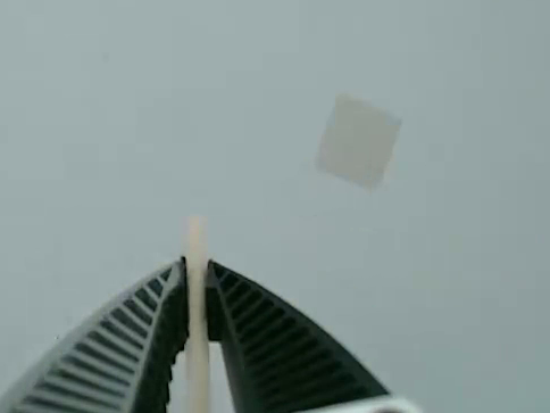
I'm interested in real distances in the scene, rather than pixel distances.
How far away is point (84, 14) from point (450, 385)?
36.0 centimetres

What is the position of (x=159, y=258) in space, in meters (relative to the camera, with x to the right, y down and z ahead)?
(-0.074, 0.034, 0.329)

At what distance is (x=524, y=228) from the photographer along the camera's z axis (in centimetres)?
38.9

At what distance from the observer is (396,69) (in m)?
0.336

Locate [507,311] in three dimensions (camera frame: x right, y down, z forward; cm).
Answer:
(16.9, 7.6, 40.0)

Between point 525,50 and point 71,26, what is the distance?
0.289 meters

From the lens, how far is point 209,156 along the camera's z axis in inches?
12.61

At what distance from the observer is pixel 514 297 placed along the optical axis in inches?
15.70

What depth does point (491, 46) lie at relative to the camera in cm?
34.4

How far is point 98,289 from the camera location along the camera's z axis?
32.2cm

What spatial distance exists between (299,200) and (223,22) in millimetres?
122

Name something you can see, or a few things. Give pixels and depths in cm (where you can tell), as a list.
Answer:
- chopstick [197, 363]
- wall [50, 42]: 27.8 cm

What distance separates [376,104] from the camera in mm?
338

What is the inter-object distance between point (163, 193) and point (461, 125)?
0.663 ft

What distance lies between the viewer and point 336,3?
1.050 ft
